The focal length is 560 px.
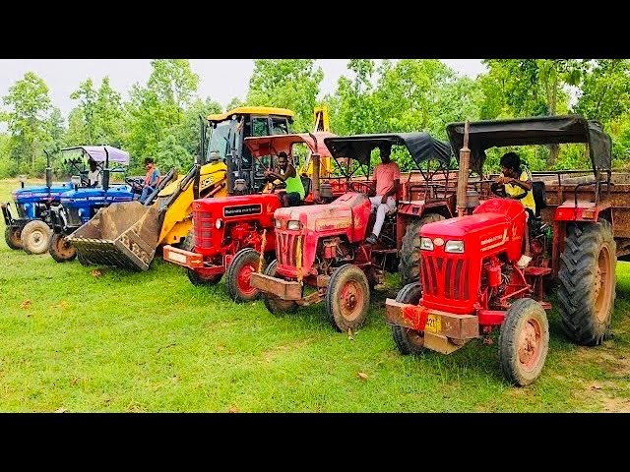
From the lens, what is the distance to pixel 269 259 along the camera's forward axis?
28.1 feet

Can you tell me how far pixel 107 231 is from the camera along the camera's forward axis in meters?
9.67

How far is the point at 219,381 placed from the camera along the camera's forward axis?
5105mm

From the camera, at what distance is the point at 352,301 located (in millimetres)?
6559

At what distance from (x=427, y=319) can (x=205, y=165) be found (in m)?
6.03

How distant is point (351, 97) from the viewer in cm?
1797

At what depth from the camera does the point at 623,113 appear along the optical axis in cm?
1201

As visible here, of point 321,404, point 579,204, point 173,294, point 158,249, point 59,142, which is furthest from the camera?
point 59,142

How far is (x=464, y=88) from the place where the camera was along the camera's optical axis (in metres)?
20.0

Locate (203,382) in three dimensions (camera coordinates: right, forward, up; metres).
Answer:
(-1.01, 5.09, -1.32)

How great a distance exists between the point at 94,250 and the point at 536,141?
22.3ft

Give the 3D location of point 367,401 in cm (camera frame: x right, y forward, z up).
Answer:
(44, 466, -137)

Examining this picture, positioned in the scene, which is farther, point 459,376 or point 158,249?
point 158,249

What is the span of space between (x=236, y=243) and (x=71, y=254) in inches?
185

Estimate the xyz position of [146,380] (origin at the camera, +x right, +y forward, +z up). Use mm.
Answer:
(-1558, 5191, -1331)

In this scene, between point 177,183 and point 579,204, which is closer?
point 579,204

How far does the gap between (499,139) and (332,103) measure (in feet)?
63.3

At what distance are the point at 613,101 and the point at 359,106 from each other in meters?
8.10

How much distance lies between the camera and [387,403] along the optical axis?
4.61m

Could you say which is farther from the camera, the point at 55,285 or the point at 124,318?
the point at 55,285

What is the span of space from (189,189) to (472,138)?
5.24 m

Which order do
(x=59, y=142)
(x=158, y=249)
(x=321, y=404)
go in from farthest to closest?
(x=59, y=142)
(x=158, y=249)
(x=321, y=404)

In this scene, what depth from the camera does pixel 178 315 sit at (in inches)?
287
